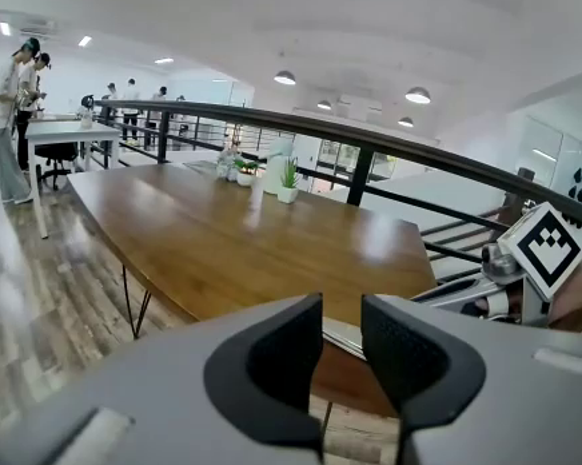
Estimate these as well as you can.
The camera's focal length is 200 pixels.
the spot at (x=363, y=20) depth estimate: 2.21 meters
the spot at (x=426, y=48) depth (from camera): 2.18 meters
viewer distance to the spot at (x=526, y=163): 1.69 meters
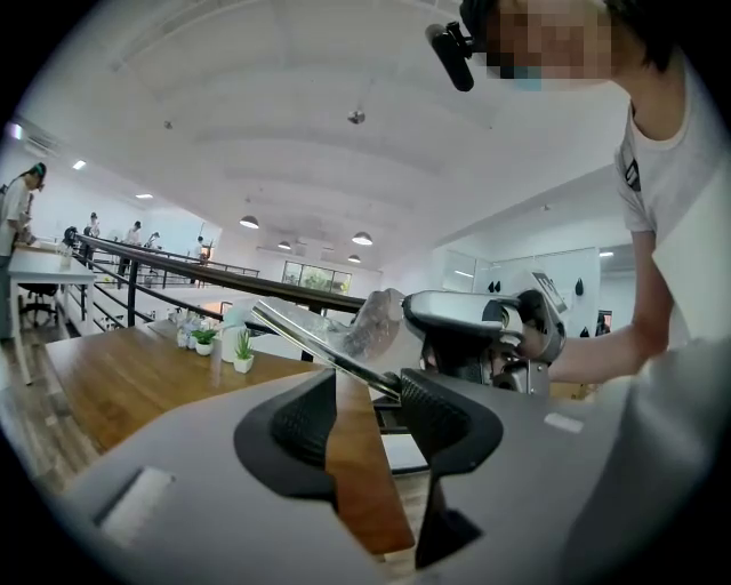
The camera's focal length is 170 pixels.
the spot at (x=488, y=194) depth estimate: 1.70 meters
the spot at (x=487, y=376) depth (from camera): 0.13 meters
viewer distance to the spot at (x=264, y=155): 2.79 meters
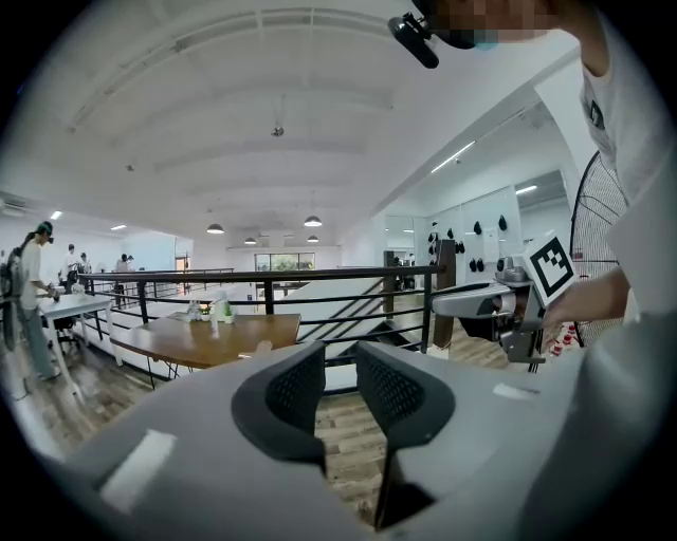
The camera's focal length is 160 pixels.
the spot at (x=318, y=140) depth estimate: 2.74 meters
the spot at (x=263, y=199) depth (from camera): 4.53 meters
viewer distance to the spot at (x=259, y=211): 5.06 meters
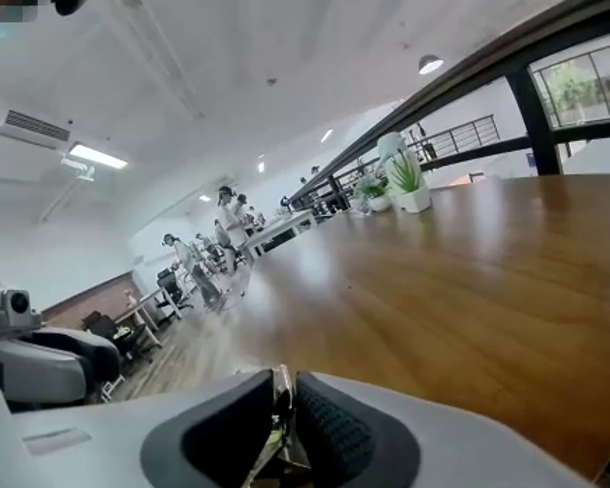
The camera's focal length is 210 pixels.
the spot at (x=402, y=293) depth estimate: 0.20 meters
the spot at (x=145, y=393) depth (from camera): 1.45 meters
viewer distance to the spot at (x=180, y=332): 2.83 meters
